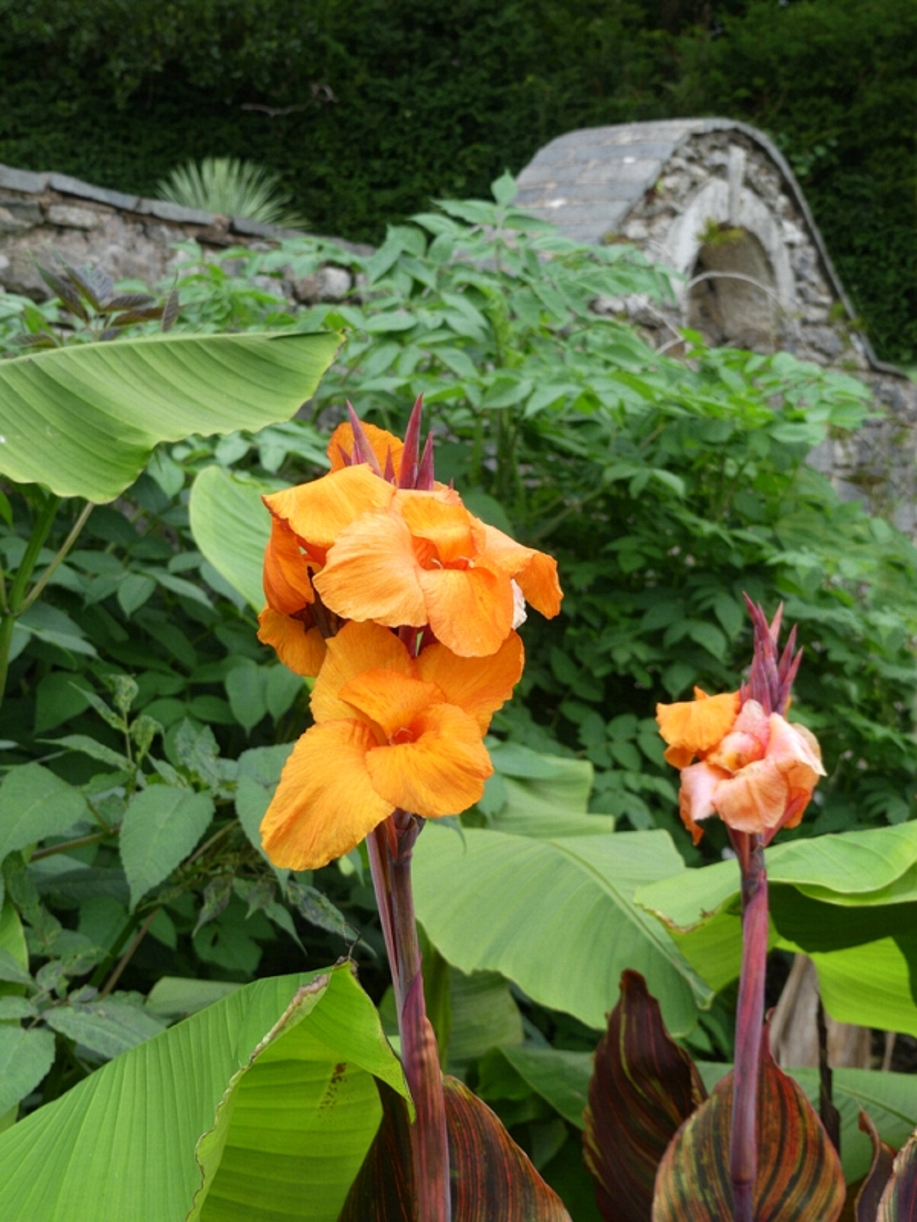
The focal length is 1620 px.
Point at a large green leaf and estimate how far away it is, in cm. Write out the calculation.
Location: (552, 911)
Edges: (414, 865), (708, 990)
Apparent size = √((708 − 414)² + (990 − 865)²) = 319 px
Real size ≈ 19.1 cm
Depth = focal length × real size ÷ apparent size = 1620 × 19.1 ÷ 319 = 97.0 cm
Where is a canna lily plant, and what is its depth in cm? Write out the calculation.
Location: (401, 755)
Edges: (370, 425), (437, 1219)
Apparent size = √((437 − 370)² + (1219 − 425)²) = 797 px
Real size ≈ 33.5 cm
Depth = focal length × real size ÷ apparent size = 1620 × 33.5 ÷ 797 = 68.1 cm
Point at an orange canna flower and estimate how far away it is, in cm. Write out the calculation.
Location: (387, 741)
Edges: (268, 851), (515, 634)
Apparent size = √((515 − 268)² + (851 − 634)²) = 329 px
Real size ≈ 13.7 cm
Depth = focal length × real size ÷ apparent size = 1620 × 13.7 ÷ 329 = 67.5 cm
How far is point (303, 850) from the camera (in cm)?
66.6
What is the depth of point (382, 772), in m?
0.667
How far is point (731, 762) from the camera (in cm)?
75.0
